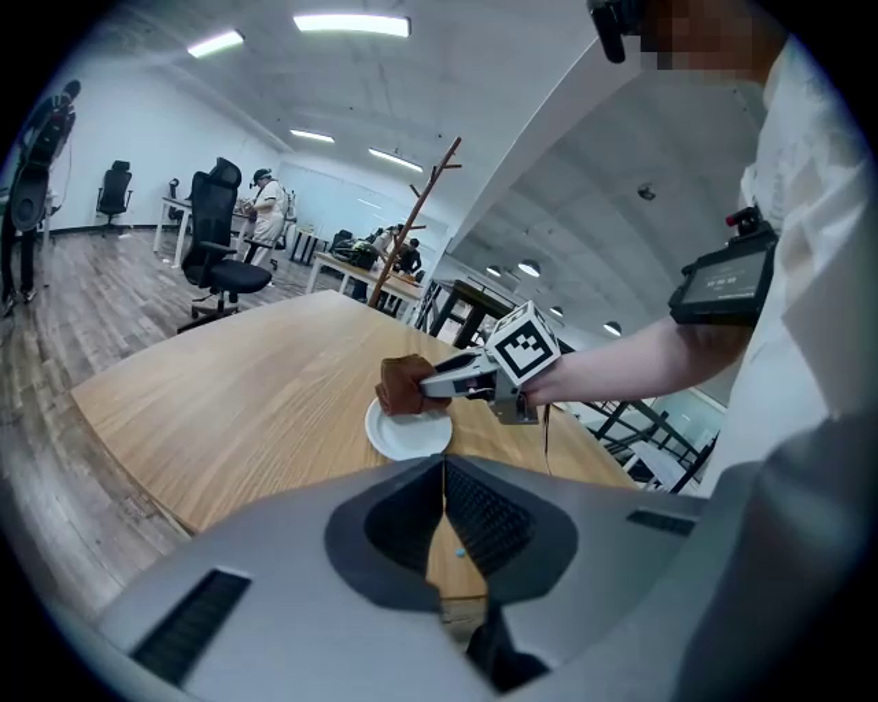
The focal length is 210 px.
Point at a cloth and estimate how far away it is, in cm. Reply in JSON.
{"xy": [404, 385], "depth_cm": 27.3}
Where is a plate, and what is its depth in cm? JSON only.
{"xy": [409, 432], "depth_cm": 29.5}
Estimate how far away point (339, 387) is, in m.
0.305
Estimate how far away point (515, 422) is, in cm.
29.0
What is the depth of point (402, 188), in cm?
415.2
